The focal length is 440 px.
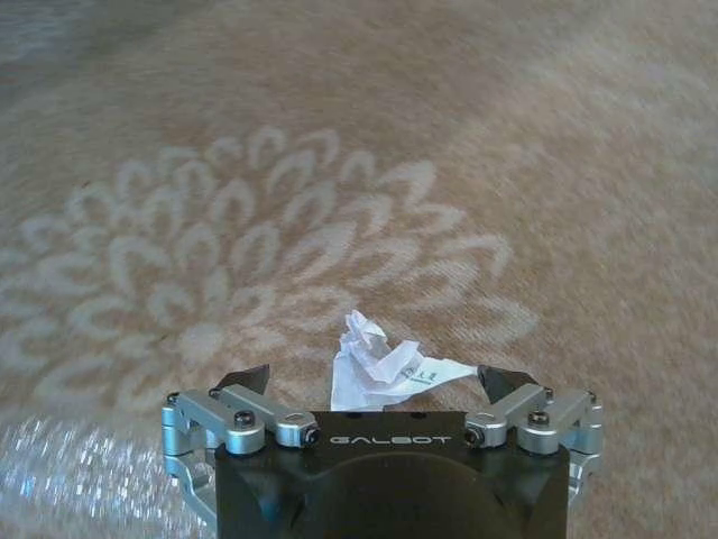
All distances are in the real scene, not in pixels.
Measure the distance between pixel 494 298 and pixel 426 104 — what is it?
0.714ft

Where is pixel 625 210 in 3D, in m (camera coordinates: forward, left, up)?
(0.335, -0.207, 0.050)

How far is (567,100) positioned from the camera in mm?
409

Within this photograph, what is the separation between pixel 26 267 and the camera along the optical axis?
355mm

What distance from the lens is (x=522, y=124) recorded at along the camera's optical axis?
39.7 centimetres

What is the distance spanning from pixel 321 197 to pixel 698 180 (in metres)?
0.301

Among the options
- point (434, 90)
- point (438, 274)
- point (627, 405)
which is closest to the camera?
point (627, 405)

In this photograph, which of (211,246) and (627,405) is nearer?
(627,405)

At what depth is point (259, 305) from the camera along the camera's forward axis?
1.049 ft

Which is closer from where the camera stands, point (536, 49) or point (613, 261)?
point (613, 261)

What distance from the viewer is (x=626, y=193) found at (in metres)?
0.343

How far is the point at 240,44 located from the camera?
1.693 feet

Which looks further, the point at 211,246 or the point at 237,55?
the point at 237,55

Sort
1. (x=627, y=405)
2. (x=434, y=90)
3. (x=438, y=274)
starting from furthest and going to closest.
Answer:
(x=434, y=90), (x=438, y=274), (x=627, y=405)

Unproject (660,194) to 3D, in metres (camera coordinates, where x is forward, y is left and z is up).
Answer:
(0.340, -0.237, 0.063)

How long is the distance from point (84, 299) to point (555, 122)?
421mm

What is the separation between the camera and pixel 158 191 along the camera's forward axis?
0.393 meters

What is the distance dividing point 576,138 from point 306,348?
293mm

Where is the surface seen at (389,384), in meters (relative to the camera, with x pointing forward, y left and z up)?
(0.266, -0.021, -0.066)

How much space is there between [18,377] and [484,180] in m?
0.375

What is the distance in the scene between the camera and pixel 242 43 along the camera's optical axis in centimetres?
51.5

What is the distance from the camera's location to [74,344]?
0.313 meters

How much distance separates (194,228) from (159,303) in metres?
0.072
